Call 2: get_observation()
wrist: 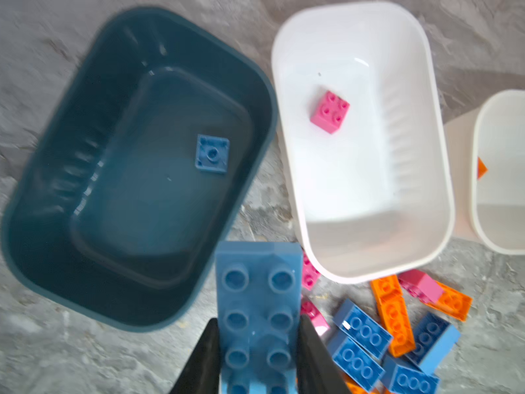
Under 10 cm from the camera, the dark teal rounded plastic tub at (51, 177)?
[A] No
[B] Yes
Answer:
A
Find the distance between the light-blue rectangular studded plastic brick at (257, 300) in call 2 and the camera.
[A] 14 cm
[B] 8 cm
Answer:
B
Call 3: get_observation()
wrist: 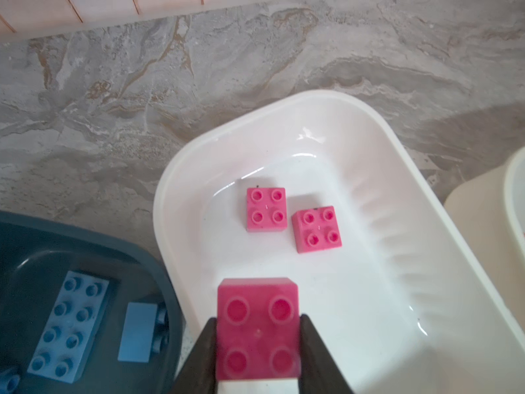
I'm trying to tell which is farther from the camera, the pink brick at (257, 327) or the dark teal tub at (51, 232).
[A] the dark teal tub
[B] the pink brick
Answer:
A
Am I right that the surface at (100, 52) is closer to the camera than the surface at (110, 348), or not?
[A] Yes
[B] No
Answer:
B
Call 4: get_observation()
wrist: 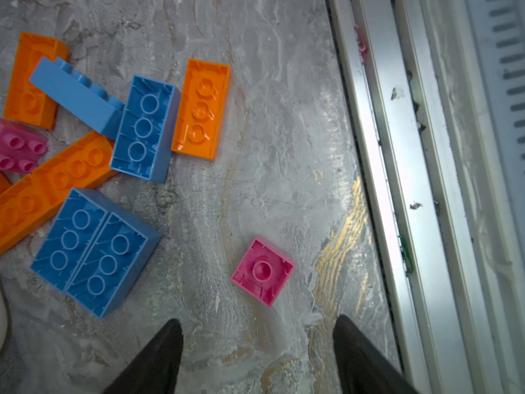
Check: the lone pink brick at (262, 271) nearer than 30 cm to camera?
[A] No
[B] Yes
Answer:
B
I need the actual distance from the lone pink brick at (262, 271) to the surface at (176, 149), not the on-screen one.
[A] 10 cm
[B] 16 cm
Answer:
A
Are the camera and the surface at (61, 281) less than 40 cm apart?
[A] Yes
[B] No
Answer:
A
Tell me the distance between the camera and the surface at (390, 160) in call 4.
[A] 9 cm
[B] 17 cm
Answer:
B
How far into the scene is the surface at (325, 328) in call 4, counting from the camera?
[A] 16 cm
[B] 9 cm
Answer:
A
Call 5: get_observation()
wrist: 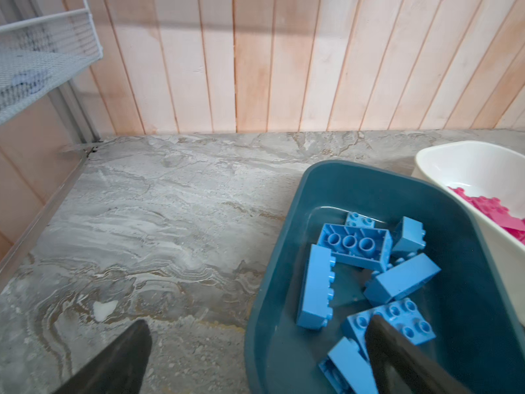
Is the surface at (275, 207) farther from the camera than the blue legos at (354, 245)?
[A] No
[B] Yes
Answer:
B
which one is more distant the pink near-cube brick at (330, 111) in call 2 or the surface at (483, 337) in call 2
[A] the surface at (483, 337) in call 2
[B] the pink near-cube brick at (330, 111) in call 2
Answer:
A
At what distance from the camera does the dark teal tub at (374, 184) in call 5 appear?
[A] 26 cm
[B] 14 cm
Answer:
A
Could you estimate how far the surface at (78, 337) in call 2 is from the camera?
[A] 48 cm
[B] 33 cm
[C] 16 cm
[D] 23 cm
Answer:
D
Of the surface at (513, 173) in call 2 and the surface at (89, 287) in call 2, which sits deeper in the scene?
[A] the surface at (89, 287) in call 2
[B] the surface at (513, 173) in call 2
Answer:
B
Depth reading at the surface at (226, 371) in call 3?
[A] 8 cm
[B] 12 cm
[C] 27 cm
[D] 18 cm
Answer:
A
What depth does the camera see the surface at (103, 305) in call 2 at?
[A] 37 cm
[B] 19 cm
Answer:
B
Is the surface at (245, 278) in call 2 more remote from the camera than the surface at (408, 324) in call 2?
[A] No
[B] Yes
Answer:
A
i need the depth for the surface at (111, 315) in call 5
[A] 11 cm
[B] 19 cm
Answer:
B
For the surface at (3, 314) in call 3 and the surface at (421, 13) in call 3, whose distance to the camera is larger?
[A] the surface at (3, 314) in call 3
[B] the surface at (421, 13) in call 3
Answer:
B
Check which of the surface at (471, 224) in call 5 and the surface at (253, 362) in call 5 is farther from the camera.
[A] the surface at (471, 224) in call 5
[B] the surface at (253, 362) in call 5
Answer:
A
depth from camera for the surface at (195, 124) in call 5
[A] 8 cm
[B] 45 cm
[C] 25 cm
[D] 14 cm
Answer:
B
